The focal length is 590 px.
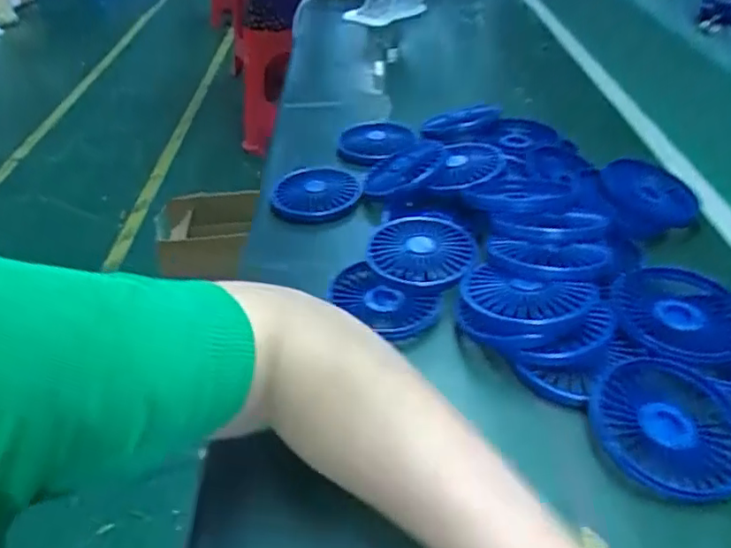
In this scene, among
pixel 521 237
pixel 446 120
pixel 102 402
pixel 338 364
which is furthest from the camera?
pixel 446 120

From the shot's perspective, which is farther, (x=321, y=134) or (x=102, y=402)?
(x=321, y=134)

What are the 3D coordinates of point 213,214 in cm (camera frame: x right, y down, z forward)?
(-36.7, -14.4, 140.5)

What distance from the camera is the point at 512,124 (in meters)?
0.654

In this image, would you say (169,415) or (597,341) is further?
(597,341)

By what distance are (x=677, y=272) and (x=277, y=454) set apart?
1.044 ft

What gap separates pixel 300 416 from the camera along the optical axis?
31.4cm

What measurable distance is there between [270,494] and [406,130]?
42.5 centimetres

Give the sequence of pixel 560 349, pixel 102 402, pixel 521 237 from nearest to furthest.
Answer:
pixel 102 402 → pixel 560 349 → pixel 521 237

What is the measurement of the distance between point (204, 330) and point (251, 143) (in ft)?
5.536

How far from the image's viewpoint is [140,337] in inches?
9.62

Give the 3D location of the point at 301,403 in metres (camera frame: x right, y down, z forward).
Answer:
(-0.034, 0.069, 0.313)

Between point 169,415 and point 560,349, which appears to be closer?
point 169,415

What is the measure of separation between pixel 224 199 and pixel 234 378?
1145mm

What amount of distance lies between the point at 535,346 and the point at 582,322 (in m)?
0.035

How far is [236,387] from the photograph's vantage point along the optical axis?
0.847 feet

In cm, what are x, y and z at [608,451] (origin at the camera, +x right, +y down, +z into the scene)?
(13.8, 10.1, 34.3)

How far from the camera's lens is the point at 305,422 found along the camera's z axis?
0.314 m

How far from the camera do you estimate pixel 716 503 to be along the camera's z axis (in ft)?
1.072

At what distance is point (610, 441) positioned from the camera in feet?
1.137

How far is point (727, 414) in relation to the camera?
370 mm

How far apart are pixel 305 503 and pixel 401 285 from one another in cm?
18.8

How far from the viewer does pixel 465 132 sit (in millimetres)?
631
